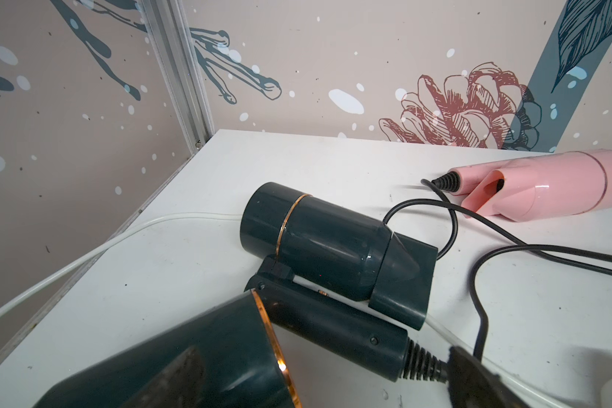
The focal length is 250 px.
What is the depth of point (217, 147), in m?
0.402
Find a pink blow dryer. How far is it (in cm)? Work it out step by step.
Location: (574, 182)
Endpoints: (530, 157), (538, 218)
Size in pixels = sqrt((538 - 530)^2 + (218 - 157)^2) = 62 px
Real size ≈ 6.1 cm
Distance from the camera = focal length * real size / size in pixels = 250 * 6.1 / 62 = 24.6 cm
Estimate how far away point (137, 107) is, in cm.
35.2
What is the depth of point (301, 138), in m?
0.429
